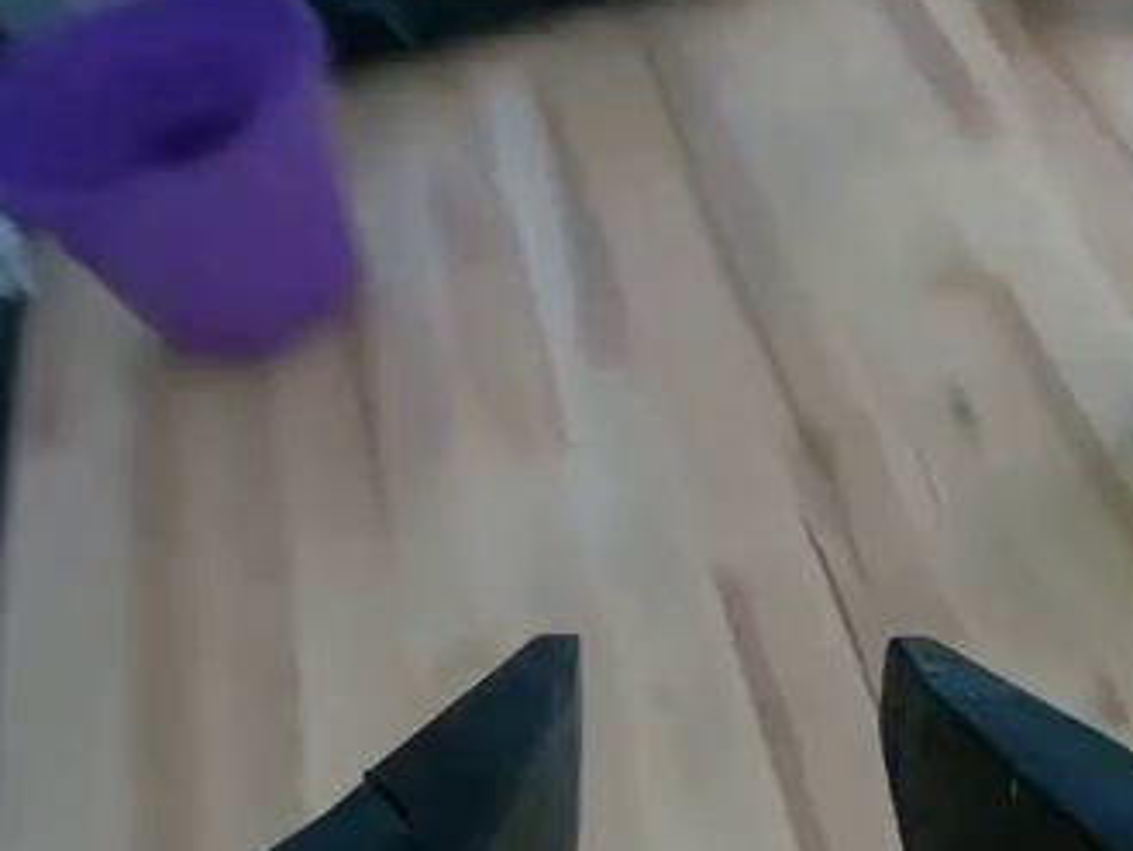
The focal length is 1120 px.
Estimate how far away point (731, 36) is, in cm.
66.3
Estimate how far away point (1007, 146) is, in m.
0.583
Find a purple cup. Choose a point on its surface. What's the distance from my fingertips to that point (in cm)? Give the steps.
Where the fingertips would meet: at (766, 706), depth ≈ 10.9 cm
Purple cup: at (146, 136), depth ≈ 57.3 cm
Ahead = object depth - fingertip depth = 57.3 - 10.9 = 46.4 cm
Right of the fingertips ≈ -27.4 cm
Down from the fingertips ≈ -21.4 cm
Straight-line distance = √(ahead² + right² + down²) = √(46.4² + (-27.4)² + (-21.4)²) = 58.0 cm
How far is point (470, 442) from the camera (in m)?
0.522
